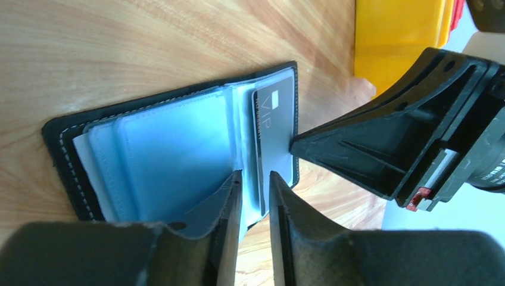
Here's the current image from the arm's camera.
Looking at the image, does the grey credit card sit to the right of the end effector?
yes

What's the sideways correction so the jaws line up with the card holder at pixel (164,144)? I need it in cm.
left by 3.9cm

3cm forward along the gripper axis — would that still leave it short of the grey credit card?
yes

